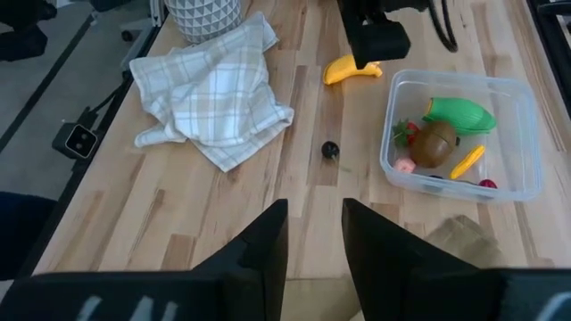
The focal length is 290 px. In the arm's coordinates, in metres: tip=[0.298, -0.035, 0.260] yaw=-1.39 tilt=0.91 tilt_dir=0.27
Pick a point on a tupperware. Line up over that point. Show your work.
Tupperware: pixel (528, 117)
Going straight down, the gripper lands at: (325, 294)
Gap right in the picture ~ 0.265 m
Gap up in the picture ~ 0.191 m
Picture right, in the arm's axes = (cos(yaw), sin(yaw)) = (cos(-1.39), sin(-1.39)) = (0.180, -0.984)
Picture up, in the arm's axes = (-sin(yaw), cos(yaw)) = (0.984, 0.180)
Move = gap right * picture right + gap up * picture up = 0.265 * (0.180, -0.984) + 0.191 * (0.984, 0.180) = (0.236, -0.226) m
New position = tip + move = (0.298, -0.035) + (0.236, -0.226) = (0.534, -0.261) m
Distance to move = sqrt(0.236**2 + (-0.226)**2) = 0.327 m
Lined up before moving (within 0.02 m)? 0.327 >= 0.02, so no
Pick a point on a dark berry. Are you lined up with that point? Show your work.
Dark berry: pixel (330, 151)
Going straight down, the gripper lands at: (325, 294)
Gap right in the picture ~ 0.018 m
Gap up in the picture ~ 0.184 m
Picture right, in the arm's axes = (cos(yaw), sin(yaw)) = (cos(-1.39), sin(-1.39)) = (0.180, -0.984)
Picture up, in the arm's axes = (-sin(yaw), cos(yaw)) = (0.984, 0.180)
Move = gap right * picture right + gap up * picture up = 0.018 * (0.180, -0.984) + 0.184 * (0.984, 0.180) = (0.184, 0.015) m
New position = tip + move = (0.298, -0.035) + (0.184, 0.015) = (0.482, -0.020) m
Distance to move = sqrt(0.184**2 + 0.015**2) = 0.185 m
Lined up (within 0.02 m)? 0.185 >= 0.02, so no
